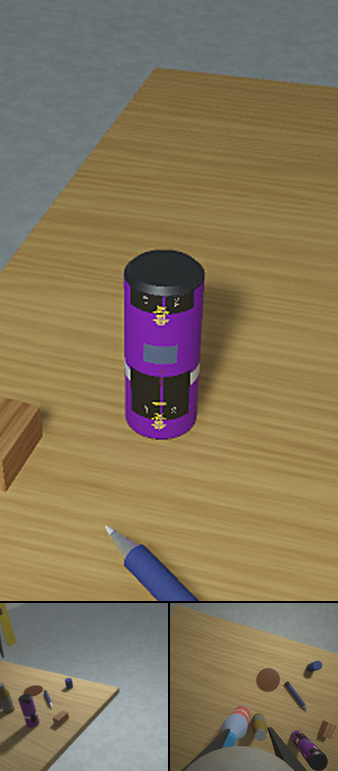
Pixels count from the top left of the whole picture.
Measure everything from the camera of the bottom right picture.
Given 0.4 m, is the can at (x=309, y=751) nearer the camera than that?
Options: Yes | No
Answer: Yes
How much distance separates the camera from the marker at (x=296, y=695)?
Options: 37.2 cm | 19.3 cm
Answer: 37.2 cm
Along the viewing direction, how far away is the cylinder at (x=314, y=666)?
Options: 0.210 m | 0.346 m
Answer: 0.346 m
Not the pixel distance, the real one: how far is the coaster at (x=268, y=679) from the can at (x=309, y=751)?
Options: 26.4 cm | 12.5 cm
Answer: 26.4 cm
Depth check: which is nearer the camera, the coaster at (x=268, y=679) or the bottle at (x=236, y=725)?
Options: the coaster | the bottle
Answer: the bottle
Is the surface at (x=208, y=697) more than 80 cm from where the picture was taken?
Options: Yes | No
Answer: No
